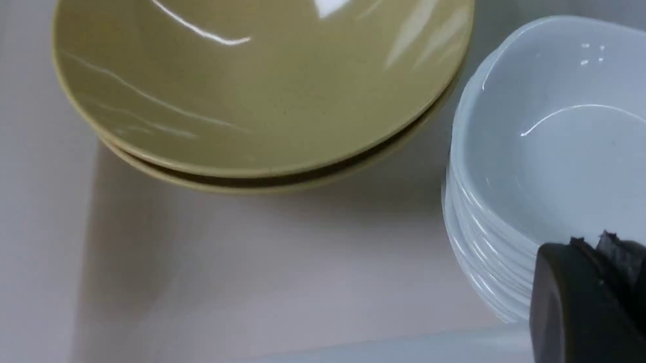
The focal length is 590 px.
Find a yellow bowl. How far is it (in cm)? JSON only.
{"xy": [264, 19], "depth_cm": 40.2}
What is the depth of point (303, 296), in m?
0.33
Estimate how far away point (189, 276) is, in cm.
33.7
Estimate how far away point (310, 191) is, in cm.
36.1
